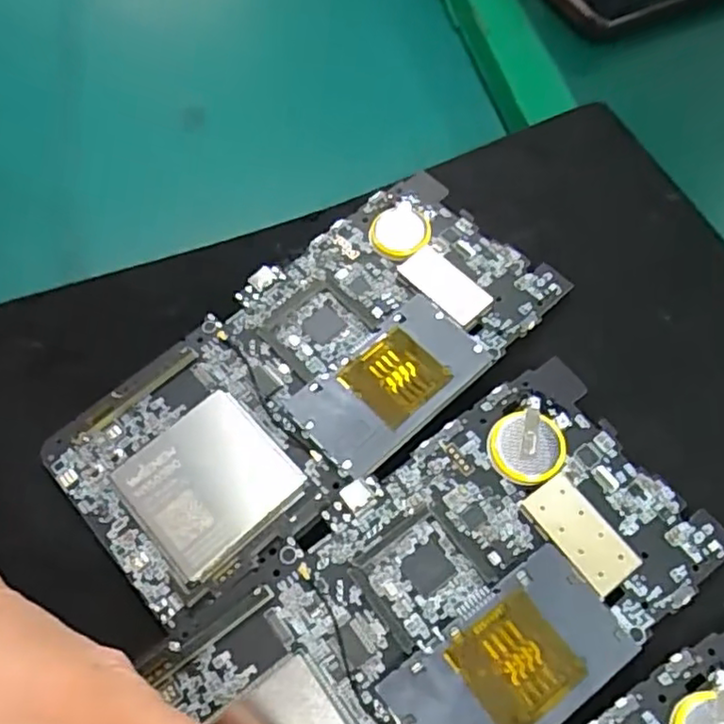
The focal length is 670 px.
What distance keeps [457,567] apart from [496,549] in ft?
0.037

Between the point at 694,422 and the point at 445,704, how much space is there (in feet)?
0.359

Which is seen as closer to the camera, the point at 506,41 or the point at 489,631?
the point at 489,631

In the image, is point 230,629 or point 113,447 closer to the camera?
point 230,629

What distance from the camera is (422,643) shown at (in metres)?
0.167

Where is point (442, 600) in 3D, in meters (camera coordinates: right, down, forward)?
(0.021, 0.061, 0.172)

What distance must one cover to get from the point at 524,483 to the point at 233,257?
0.127m

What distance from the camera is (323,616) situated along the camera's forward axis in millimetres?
170

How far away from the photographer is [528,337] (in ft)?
0.687

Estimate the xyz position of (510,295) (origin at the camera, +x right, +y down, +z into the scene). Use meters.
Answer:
(0.047, -0.021, 0.215)

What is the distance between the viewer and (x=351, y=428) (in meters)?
0.192

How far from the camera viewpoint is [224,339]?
0.693 ft

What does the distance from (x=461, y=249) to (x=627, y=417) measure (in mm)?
74

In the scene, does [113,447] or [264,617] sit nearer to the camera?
[264,617]

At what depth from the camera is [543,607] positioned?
0.547ft

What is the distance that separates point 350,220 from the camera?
0.750ft

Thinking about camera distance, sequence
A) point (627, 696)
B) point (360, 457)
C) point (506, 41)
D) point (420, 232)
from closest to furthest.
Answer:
point (627, 696)
point (360, 457)
point (420, 232)
point (506, 41)

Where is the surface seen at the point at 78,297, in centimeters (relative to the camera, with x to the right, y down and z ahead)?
(-9.7, -2.2, 22.9)

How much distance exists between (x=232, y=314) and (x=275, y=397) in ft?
0.108

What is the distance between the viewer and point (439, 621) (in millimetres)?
170

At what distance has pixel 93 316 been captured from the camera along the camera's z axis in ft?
0.739

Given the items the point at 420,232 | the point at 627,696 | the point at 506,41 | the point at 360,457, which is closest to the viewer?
the point at 627,696
